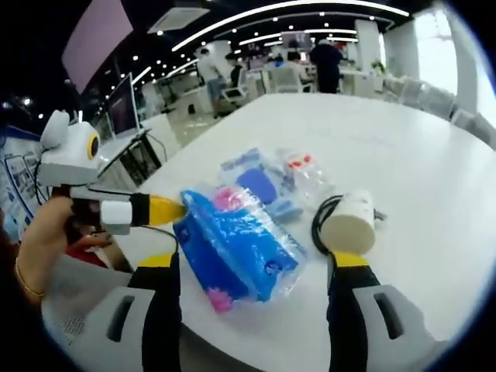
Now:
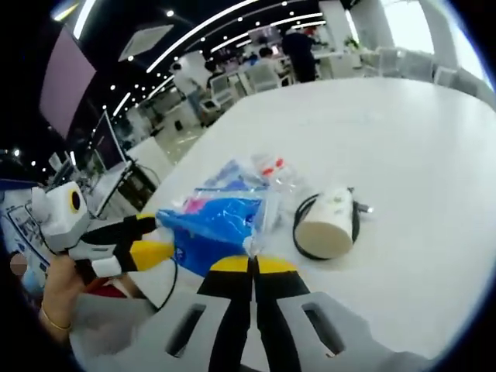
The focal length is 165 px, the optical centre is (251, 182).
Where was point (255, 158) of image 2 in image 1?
[280, 150]
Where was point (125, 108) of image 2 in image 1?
[142, 81]
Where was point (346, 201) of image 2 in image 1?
[370, 204]
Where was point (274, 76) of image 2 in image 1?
[297, 81]
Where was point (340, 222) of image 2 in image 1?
[369, 220]
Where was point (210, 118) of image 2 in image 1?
[222, 109]
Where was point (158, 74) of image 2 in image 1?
[182, 55]
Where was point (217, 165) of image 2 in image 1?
[235, 151]
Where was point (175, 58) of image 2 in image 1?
[202, 43]
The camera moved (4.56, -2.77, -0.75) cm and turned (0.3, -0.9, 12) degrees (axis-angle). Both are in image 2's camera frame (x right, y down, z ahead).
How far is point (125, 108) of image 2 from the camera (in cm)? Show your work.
In image 1: (142, 81)
Lens distortion: too large to triangulate
Depth ≈ 382.8 cm
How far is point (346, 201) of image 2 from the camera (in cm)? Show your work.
In image 1: (370, 204)
Lens distortion: too large to triangulate
Depth ≈ 18.1 cm
